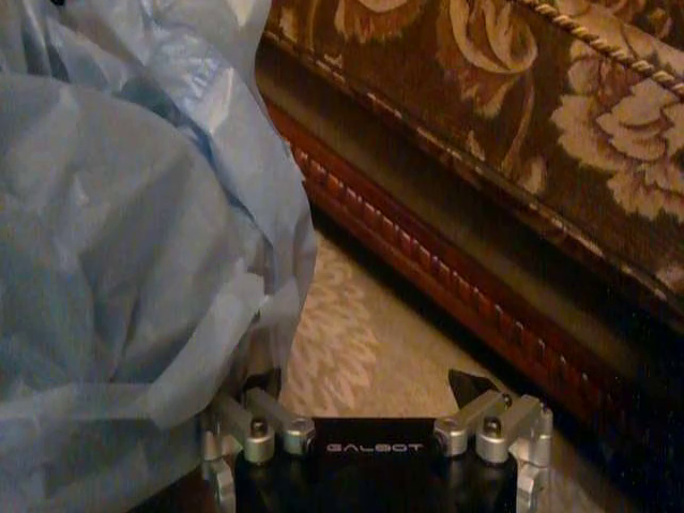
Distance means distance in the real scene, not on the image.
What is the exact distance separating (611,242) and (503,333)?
208 mm

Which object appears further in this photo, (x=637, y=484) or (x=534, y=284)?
(x=637, y=484)

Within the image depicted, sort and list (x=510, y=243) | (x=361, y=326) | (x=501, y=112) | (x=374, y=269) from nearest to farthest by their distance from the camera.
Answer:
(x=501, y=112) → (x=510, y=243) → (x=361, y=326) → (x=374, y=269)

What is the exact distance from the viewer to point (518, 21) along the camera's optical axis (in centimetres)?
44.1

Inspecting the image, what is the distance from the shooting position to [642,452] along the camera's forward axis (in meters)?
0.563

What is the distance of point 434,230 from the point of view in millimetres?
616

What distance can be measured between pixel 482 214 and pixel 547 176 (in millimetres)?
134

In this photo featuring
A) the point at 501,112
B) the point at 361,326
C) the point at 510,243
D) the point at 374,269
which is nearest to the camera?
the point at 501,112

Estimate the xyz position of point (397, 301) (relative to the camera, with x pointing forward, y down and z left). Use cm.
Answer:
(73.3, 7.1, -11.7)

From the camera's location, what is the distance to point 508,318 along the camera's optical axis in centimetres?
59.5

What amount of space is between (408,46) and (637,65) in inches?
10.76

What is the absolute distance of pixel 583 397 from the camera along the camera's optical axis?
578 mm

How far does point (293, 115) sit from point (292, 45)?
132mm

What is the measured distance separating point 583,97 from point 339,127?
1.215ft

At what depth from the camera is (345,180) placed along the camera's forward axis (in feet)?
2.142

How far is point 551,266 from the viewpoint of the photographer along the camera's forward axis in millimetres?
555

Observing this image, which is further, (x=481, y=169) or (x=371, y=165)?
(x=371, y=165)

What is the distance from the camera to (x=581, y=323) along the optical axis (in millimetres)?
563

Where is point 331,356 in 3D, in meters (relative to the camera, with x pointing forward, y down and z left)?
(0.550, 0.118, 0.017)

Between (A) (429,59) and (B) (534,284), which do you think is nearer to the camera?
(A) (429,59)

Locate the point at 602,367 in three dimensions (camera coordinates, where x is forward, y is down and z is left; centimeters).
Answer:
(56.4, 13.8, -43.0)

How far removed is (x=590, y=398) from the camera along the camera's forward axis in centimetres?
57.5

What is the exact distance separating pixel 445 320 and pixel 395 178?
0.286 meters
